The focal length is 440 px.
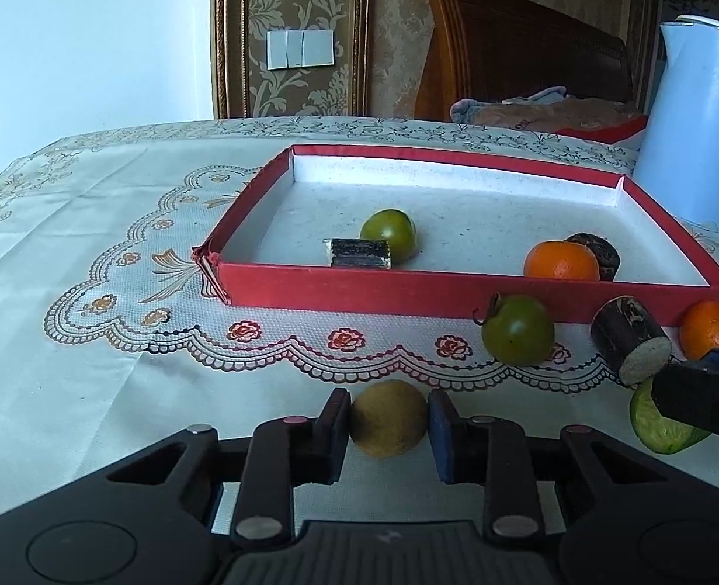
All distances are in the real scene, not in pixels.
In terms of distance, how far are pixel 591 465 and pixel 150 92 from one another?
0.957 metres

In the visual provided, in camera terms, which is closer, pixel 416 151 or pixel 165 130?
pixel 416 151

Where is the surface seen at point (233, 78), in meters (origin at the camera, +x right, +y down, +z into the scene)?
(-0.269, -0.445, 0.813)

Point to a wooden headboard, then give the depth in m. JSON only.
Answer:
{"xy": [510, 40], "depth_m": 1.236}

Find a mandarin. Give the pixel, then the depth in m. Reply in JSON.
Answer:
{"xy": [711, 328], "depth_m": 0.180}

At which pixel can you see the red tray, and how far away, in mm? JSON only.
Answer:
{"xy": [451, 293], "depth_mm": 213}

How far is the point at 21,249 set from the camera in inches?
11.34

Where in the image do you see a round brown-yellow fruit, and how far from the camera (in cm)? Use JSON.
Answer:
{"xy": [386, 431], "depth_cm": 13.4}

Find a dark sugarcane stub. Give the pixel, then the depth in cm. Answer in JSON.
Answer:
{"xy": [630, 339], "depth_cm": 17.6}

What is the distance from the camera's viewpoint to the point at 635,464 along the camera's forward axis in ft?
0.232

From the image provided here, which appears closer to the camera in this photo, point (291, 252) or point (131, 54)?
point (291, 252)

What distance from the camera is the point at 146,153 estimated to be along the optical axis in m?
0.483

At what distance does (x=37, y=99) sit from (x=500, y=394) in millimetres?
936

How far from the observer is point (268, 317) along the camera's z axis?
228 millimetres

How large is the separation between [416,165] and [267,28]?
68.4 cm

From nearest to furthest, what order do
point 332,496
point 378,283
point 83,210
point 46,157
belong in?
point 332,496 < point 378,283 < point 83,210 < point 46,157

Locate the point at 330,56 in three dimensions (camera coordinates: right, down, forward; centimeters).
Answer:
(-7.6, -56.0, 93.4)

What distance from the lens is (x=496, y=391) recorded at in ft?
0.613

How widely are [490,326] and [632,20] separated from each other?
9.703 ft

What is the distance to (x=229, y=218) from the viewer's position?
0.255 meters

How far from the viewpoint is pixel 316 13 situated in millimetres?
857

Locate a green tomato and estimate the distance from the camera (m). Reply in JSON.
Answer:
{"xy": [516, 330], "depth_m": 0.184}

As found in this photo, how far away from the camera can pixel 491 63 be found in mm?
1194
